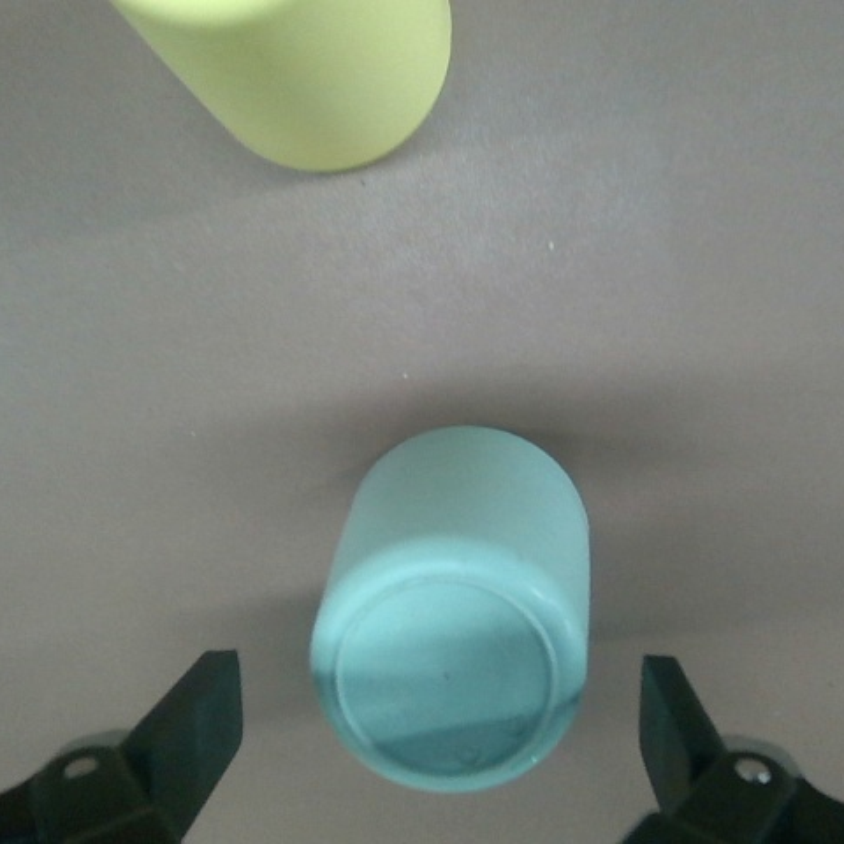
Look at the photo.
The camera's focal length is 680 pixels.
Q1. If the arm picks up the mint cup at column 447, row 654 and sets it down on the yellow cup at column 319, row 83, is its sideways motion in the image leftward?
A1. yes

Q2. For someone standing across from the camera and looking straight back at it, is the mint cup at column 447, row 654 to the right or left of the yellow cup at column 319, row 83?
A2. left

